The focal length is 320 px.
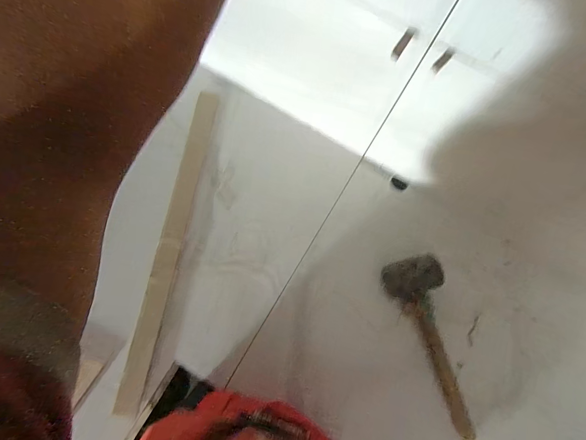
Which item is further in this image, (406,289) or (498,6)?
(406,289)

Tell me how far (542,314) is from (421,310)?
0.219 m

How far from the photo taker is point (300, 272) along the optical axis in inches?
22.93

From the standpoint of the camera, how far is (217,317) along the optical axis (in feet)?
1.851

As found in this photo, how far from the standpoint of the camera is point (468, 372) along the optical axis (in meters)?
0.548

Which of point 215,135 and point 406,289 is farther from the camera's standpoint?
point 215,135

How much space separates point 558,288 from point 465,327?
18.3cm

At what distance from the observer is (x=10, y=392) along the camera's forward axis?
134 mm

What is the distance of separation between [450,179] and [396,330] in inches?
11.17

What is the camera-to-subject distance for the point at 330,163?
629 millimetres

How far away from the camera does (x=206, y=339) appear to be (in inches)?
21.87

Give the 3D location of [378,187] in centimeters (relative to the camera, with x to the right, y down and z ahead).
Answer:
(16.5, -6.2, 61.8)

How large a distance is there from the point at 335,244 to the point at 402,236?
127 mm

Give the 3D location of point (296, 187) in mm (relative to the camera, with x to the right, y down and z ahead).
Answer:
(6, -62, 617)

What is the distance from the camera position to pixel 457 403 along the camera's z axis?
53.3 cm

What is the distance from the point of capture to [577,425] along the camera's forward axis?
1.775ft

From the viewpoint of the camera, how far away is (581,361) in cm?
56.1

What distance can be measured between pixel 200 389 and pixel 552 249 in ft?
2.150

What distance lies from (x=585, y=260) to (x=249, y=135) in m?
0.637

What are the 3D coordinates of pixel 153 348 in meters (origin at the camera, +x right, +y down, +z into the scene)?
(-0.237, 0.217, 0.541)
